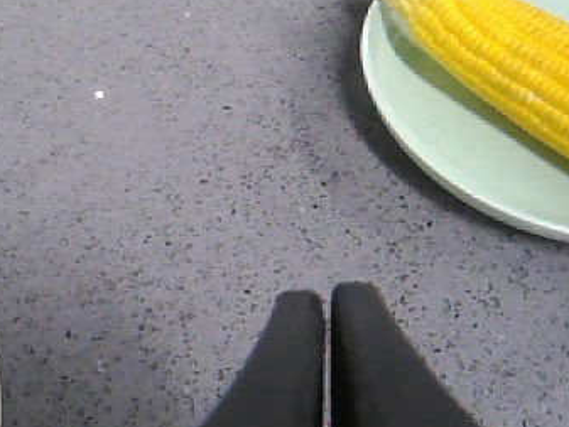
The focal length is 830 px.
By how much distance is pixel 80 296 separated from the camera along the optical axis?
0.323 metres

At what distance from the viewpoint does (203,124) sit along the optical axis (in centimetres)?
37.8

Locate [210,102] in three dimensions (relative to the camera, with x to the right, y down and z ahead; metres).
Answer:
(-0.034, -0.052, 0.386)

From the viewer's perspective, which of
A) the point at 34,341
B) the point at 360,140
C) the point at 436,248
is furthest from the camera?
the point at 360,140

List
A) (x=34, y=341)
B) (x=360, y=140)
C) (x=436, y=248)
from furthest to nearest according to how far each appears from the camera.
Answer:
(x=360, y=140) → (x=436, y=248) → (x=34, y=341)

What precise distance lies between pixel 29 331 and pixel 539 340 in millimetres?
189

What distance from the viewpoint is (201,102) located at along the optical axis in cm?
38.6

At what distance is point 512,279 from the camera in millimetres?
334

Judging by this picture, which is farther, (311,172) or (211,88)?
(211,88)

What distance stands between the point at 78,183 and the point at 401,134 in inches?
5.38

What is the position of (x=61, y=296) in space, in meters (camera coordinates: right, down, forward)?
(-0.083, 0.031, 0.323)

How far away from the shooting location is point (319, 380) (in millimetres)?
94

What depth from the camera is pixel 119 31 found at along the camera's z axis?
1.356ft

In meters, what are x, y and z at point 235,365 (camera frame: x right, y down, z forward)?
(-0.017, 0.054, 0.309)

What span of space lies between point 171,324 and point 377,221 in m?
0.094

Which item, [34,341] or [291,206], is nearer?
[34,341]

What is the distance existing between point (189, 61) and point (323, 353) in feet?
1.049

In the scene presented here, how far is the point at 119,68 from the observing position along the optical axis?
0.397 m

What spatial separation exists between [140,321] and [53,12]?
18.5 centimetres

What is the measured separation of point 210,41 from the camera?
411mm

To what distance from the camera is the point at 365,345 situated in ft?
0.322

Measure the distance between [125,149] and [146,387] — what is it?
0.112 metres

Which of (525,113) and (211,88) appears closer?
(525,113)
